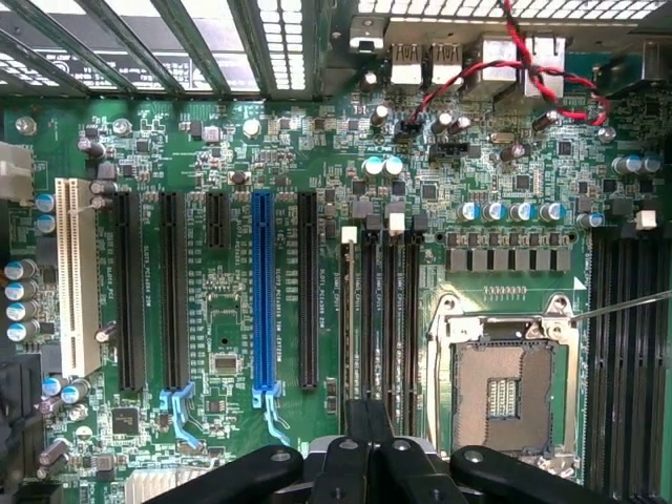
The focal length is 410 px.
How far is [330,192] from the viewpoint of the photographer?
0.641ft

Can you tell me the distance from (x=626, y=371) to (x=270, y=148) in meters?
0.21

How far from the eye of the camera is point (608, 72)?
0.631ft

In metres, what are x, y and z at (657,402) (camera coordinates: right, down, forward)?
(0.164, 0.074, 0.207)

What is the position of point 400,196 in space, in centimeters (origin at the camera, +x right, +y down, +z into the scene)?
(3.1, -2.9, 19.8)

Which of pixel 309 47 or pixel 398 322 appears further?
pixel 398 322

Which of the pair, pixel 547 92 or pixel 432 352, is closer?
pixel 547 92

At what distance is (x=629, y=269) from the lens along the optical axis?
20.2 centimetres

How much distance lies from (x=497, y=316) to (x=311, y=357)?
0.09m

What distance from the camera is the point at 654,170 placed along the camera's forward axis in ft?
0.64

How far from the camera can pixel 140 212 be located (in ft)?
0.62

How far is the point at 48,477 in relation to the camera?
0.636 feet

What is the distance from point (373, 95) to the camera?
0.19 m

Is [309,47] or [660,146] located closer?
[309,47]

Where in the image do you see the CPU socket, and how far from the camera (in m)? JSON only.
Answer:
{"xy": [501, 394], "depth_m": 0.205}

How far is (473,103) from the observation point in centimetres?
19.7

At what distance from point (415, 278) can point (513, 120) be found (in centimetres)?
9.1

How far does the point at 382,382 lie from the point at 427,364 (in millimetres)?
24
